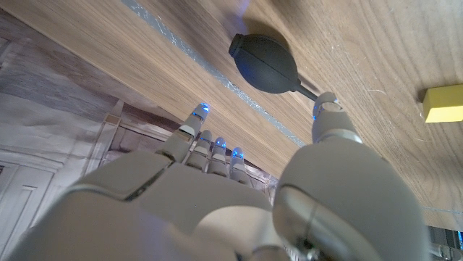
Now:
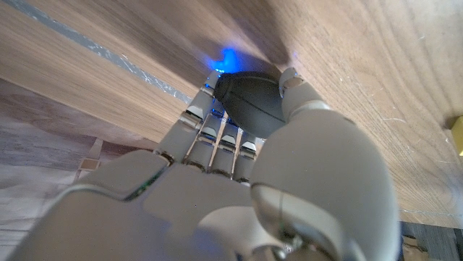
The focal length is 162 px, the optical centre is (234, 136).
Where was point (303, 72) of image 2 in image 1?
[302, 38]
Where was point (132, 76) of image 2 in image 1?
[161, 37]
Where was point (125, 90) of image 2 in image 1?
[152, 52]
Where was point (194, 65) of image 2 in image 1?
[215, 29]
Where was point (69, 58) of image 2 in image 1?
[112, 17]
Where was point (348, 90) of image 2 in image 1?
[338, 58]
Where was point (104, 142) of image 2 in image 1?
[125, 104]
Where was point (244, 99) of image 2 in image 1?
[253, 53]
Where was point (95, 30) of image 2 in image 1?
out of view
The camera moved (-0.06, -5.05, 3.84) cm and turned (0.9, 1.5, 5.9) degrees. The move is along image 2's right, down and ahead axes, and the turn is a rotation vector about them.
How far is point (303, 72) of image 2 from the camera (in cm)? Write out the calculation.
In image 1: (302, 38)
Lens distortion: small, but non-square pixels can throw off triangulation
Depth by eye: about 14.3 cm
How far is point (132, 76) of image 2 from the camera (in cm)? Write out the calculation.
In image 1: (161, 37)
Lens distortion: small, but non-square pixels can throw off triangulation
Depth by eye: about 20.2 cm
